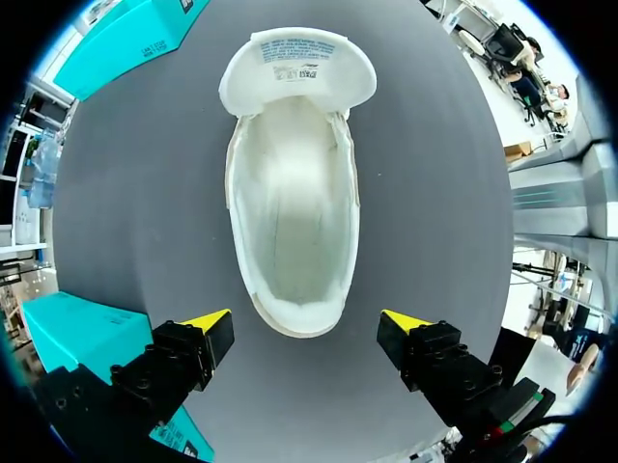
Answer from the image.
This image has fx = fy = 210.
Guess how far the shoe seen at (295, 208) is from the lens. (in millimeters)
204
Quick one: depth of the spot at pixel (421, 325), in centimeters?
7.5
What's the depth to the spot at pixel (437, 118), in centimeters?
23.2
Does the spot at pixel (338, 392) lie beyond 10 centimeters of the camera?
yep
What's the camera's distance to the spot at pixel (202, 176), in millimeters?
200
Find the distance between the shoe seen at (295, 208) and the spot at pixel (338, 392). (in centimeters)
25.6
